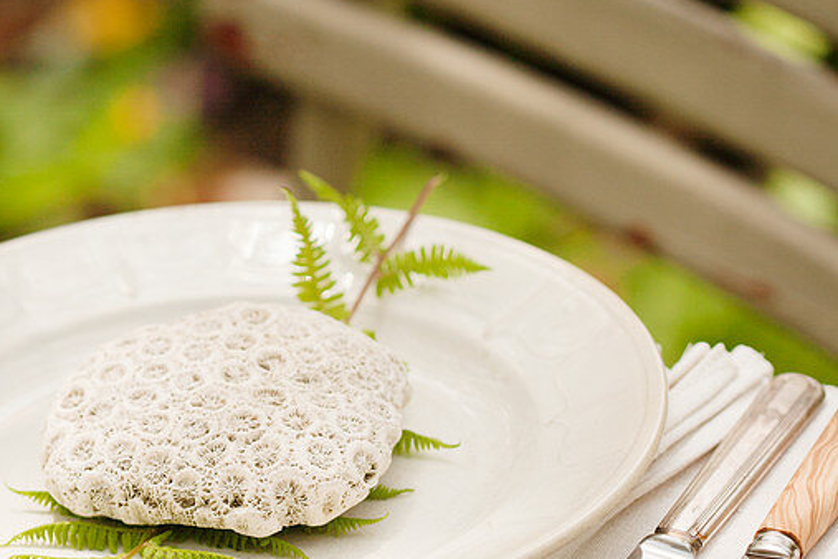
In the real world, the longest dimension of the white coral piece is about 0.104m.
